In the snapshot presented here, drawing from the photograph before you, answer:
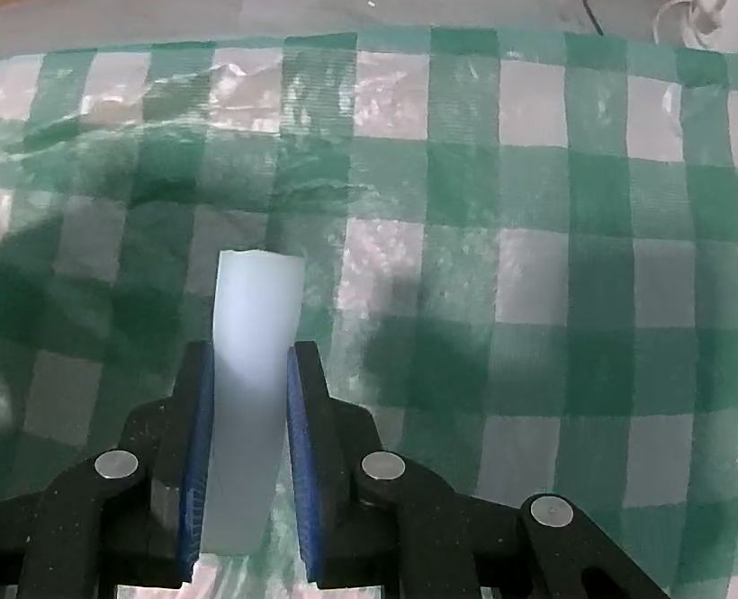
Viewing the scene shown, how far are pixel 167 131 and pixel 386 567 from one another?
196 millimetres

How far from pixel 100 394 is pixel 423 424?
4.84 inches

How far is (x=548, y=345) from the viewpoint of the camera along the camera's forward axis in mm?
203

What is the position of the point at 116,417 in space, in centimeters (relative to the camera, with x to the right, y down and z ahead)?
(-9.4, 4.8, 19.5)

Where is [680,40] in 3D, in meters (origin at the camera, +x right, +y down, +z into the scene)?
(0.480, -0.347, 0.660)

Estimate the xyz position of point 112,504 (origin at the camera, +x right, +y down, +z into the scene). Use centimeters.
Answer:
(-3.3, 2.9, 6.7)

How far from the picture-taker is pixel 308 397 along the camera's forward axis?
3.82 inches

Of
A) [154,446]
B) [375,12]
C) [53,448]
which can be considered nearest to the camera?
[154,446]

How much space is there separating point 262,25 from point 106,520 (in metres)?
0.740

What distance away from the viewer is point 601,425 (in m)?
0.196

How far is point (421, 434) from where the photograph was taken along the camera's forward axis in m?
0.197

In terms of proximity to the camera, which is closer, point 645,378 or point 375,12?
point 645,378

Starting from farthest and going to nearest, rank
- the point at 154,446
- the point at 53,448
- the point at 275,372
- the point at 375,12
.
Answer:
the point at 375,12, the point at 53,448, the point at 275,372, the point at 154,446

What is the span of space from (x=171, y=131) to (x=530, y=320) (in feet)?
0.531

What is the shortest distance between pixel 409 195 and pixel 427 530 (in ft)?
0.519

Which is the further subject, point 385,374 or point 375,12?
point 375,12

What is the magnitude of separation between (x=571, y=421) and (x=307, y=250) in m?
0.120

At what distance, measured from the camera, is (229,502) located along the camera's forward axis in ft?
0.396

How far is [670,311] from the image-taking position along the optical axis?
0.204 metres

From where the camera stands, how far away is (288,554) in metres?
0.185

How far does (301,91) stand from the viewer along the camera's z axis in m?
0.210

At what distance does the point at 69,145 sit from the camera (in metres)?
0.210
